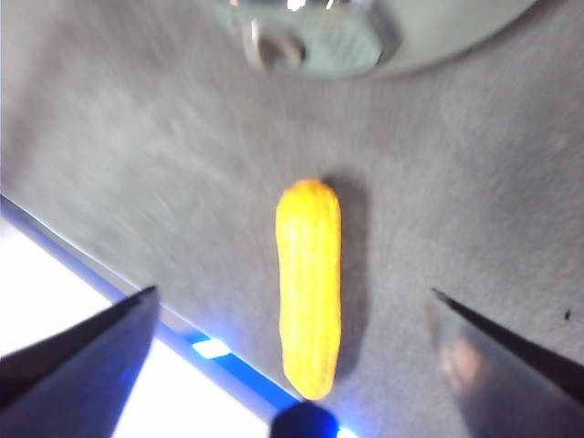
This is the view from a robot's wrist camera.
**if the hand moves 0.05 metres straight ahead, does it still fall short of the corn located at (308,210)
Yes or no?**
Yes.

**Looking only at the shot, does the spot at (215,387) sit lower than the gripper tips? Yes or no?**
Yes.

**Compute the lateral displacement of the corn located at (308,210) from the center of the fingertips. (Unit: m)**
Right: 0.006 metres.

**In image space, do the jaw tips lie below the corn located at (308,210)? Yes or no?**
Yes.

